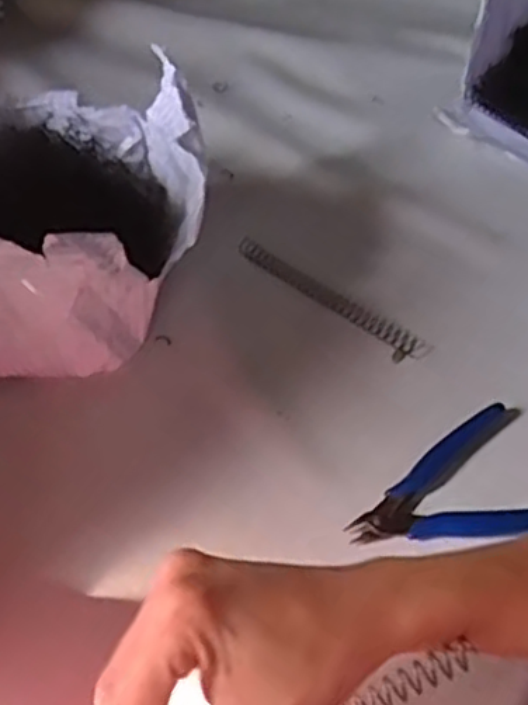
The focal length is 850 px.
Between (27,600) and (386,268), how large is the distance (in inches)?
12.73

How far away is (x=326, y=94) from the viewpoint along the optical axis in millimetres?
758

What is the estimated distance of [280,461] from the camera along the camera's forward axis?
48.8 cm

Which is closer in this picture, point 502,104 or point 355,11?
point 502,104

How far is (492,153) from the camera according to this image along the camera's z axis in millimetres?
673

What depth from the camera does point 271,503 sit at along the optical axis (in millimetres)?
469

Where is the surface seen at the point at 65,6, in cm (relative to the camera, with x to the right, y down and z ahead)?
(-19.4, -34.1, 85.7)

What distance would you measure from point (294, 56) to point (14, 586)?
54.6 cm

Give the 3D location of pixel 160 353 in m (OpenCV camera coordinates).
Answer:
(-0.066, 0.001, 0.555)

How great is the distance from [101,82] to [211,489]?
46.9 centimetres

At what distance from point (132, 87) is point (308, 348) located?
36.0cm

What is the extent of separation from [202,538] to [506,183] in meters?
0.377

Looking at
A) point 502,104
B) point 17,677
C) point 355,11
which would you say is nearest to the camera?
point 17,677

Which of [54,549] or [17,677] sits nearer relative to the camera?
[17,677]

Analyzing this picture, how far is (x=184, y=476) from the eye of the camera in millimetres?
484

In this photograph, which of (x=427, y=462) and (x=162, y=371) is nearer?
(x=427, y=462)

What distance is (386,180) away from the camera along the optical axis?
26.22 inches

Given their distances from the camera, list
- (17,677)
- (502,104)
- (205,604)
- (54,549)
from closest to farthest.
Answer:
(205,604), (17,677), (54,549), (502,104)

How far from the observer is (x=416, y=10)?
839mm

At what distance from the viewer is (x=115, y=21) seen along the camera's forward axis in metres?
0.823

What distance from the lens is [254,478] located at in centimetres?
48.0

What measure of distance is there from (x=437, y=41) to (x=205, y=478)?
0.514m

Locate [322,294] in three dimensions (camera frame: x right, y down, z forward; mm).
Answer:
(40, -40, 580)
